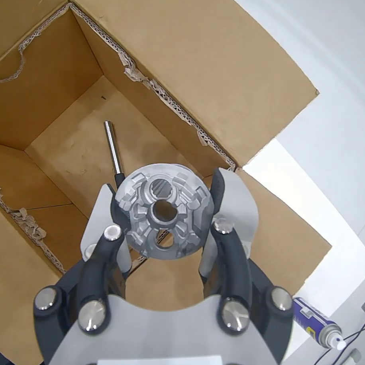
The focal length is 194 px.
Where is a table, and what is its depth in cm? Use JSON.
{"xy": [335, 215], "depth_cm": 38.3}
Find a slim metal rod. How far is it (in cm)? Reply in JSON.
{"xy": [112, 147], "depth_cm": 35.5}
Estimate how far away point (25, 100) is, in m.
0.288
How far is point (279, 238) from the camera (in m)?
0.195
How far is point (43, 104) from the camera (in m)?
0.318
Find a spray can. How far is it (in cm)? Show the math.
Pixel: (316, 323)
Endpoints: (308, 334), (325, 315)
Apparent size = sqrt((325 - 308)**2 + (334 - 315)**2) = 25 px
Physical size ~ 4.2 cm
Depth = focal length * physical size / apparent size = 194 * 4.2 / 25 = 32.6 cm
